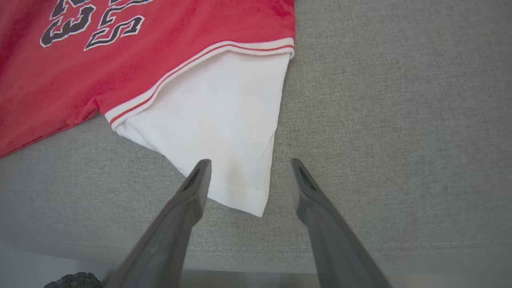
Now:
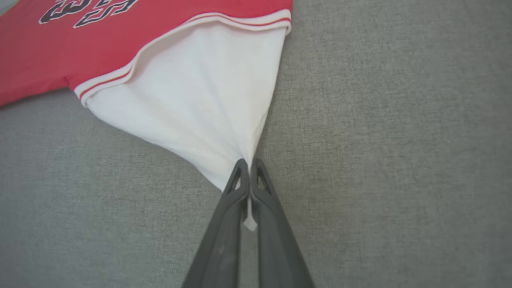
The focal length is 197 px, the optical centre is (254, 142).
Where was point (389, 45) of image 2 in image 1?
[348, 22]
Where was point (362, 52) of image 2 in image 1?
[327, 30]
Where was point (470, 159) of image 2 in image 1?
[406, 108]
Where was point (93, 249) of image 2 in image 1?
[124, 198]
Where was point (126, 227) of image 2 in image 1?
[149, 178]
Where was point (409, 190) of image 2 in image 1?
[360, 133]
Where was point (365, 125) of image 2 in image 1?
[327, 87]
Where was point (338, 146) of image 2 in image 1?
[307, 104]
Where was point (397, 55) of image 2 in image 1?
[354, 30]
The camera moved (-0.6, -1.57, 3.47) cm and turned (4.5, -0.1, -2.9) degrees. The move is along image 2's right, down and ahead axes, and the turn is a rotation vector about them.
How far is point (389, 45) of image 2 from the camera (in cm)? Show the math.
Match in image 1: (348, 22)
Lens distortion: small
With the camera's turn undone = (348, 22) rotated by (-4.5, 0.1, 2.9) degrees = (350, 47)
Parallax in x = 350 - 389 = -39 px
Pixels from centre = 350 - 254 = 96 px
Depth = (focal length × move right - pixels from centre × move ahead) / parallax = (197 × (-0.6) - 96 × 3.47) / (-39) = (-118.2 - 333.12) / (-39) = -451.32 / (-39) = 11.6 cm
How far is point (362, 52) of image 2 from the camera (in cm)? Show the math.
Match in image 1: (327, 30)
Lens distortion: small
With the camera's turn undone = (327, 30) rotated by (-4.5, 0.1, 2.9) degrees = (329, 53)
Parallax in x = 329 - 362 = -33 px
Pixels from centre = 329 - 254 = 75 px
Depth = (focal length × move right - pixels from centre × move ahead) / parallax = (197 × (-0.6) - 75 × 3.47) / (-33) = (-118.2 - 260.25) / (-33) = -378.45 / (-33) = 11.5 cm
